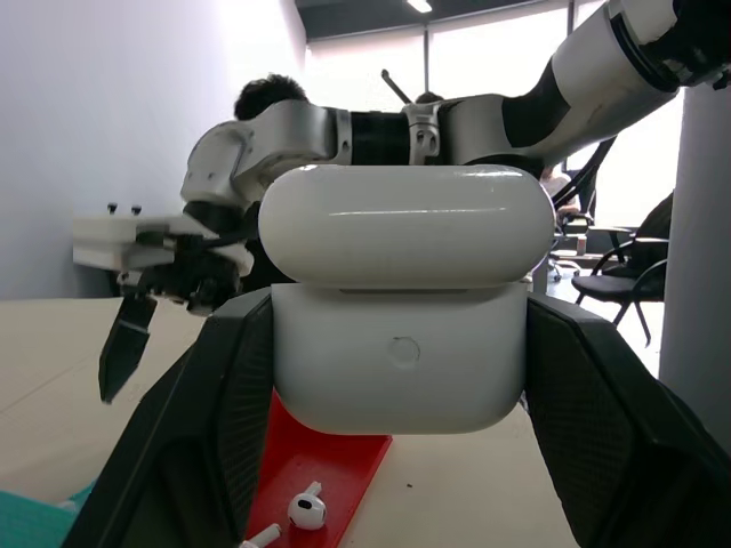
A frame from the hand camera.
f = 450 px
Find the distance between the surface at (481,142) and the camera. (in inches) A rough figure will do. Just the number. Answer: 12
Give me the depth of the surface at (331,496). (in inches) A rough figure will do. Just the number. Answer: 10
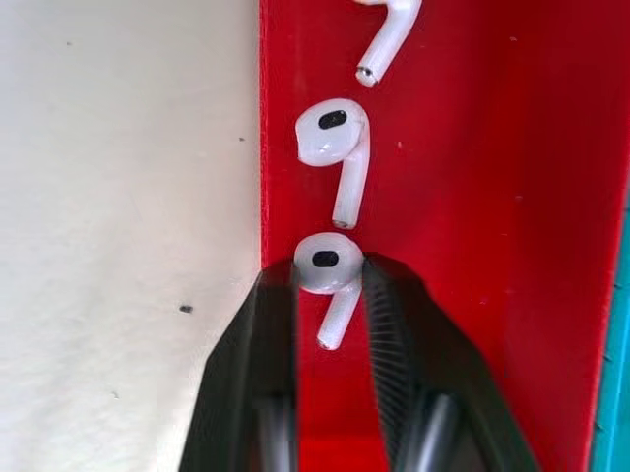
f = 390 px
Find the distance between the surface at (362,242) and the camera. (in inches) A rough figure will do. Just the number. Answer: 4
Give me the depth of the surface at (325,338). (in inches) A rough figure will do. Just the number. Answer: 4
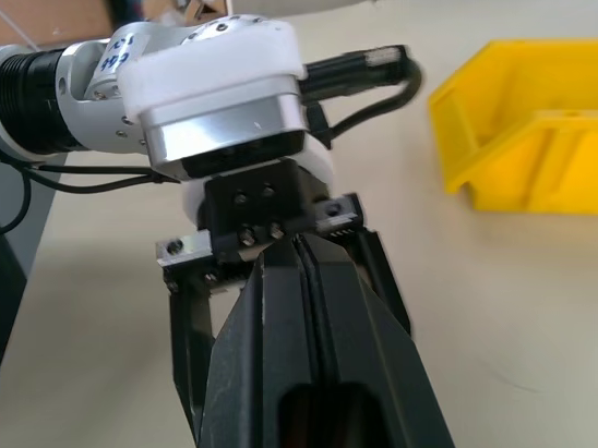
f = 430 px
Find the distance between the surface at (49,76) and the camera. (in inches) A rough figure will do. Just the number. Answer: 8
Give me the depth of the surface at (103,137). (in inches) A rough figure will do. Just the number. Answer: 8
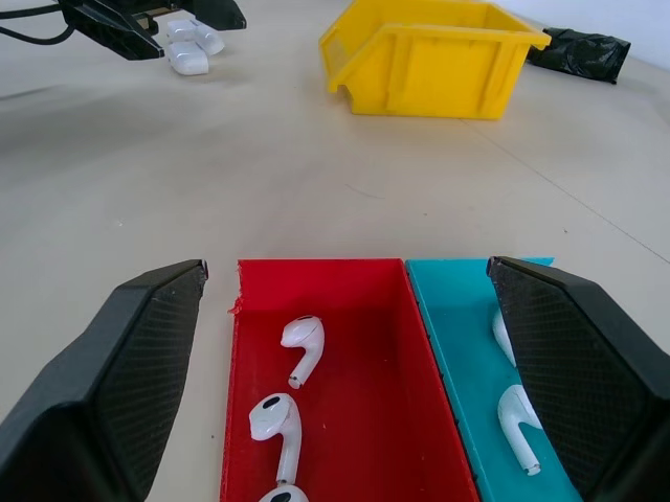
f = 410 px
Find the distance between the surface at (560,374) and the camera. (in inches) A rough figure will do. Just the number. Answer: 3
Give me the depth of the surface at (497,452). (in inches) A rough figure will do. Just the number. Answer: 6
